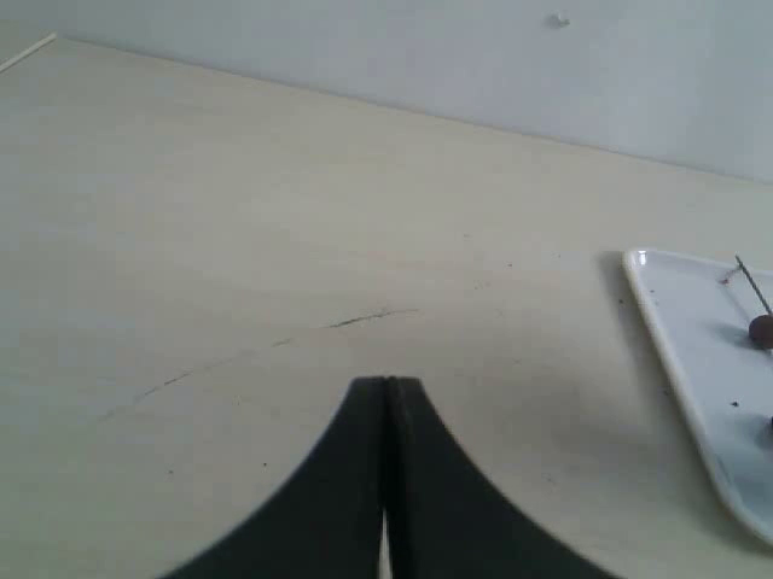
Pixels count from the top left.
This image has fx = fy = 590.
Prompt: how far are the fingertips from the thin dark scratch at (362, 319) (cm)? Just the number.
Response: 28.8

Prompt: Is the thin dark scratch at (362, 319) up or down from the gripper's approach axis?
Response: down

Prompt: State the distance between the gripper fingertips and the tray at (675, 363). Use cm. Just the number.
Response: 36.5

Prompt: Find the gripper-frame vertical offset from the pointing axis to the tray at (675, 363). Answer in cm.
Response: 14.2 down

